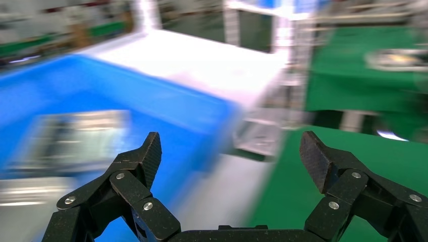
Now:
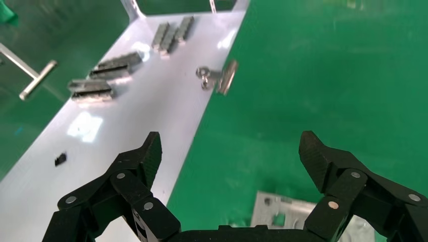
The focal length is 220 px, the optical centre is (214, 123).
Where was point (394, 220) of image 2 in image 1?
on the gripper
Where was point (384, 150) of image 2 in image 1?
out of view
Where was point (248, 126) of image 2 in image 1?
out of view
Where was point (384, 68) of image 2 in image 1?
out of view
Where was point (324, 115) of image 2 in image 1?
out of view
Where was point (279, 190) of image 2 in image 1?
out of view
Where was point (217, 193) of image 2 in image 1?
out of view
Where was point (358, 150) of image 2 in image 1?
out of view
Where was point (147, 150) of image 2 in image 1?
on the gripper
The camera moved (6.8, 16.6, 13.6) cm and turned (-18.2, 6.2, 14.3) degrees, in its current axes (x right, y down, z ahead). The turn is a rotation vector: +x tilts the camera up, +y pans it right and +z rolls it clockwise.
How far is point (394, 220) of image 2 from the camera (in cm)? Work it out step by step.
Match in image 1: it moves with the camera, so can't triangulate
Depth by eye: about 9.4 cm
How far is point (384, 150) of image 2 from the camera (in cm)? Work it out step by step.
Match in image 1: out of view, so can't triangulate
Depth by eye: about 24.4 cm
